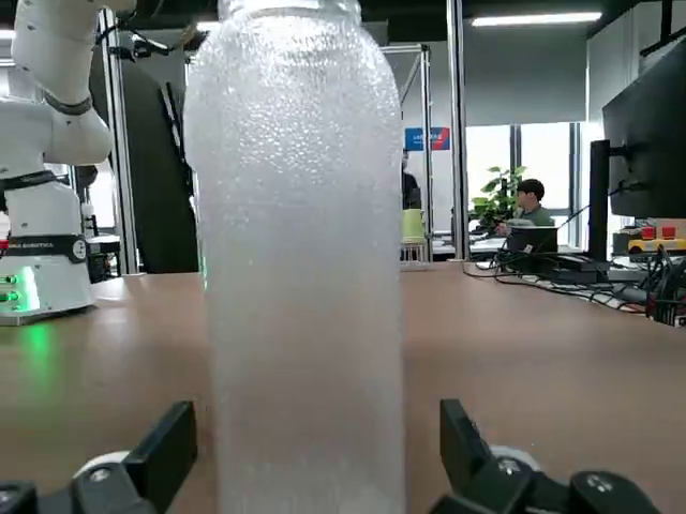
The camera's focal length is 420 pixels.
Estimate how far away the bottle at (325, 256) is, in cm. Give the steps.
Actual size ≈ 5.5 cm
Edge pixels: (203, 258), (398, 255)
Size in pixels = √((398 - 203)² + (258 - 255)²) = 195 px
Distance from the camera = focal length · actual size / size in pixels = 420 · 5.5 / 195 = 11.8 cm
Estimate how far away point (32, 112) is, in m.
0.70
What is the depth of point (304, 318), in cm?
11.0
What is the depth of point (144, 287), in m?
1.14
